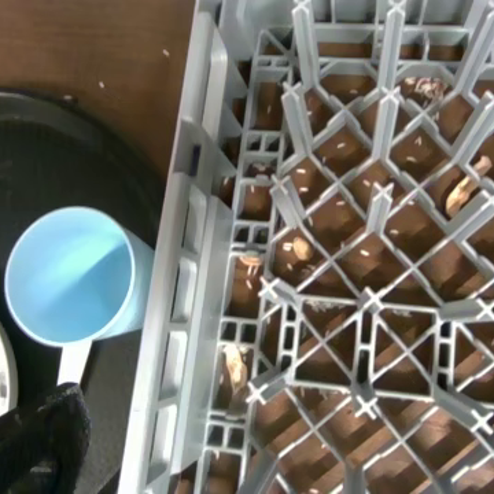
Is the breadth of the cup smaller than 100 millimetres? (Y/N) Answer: Y.
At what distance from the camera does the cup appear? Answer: About 295 millimetres.
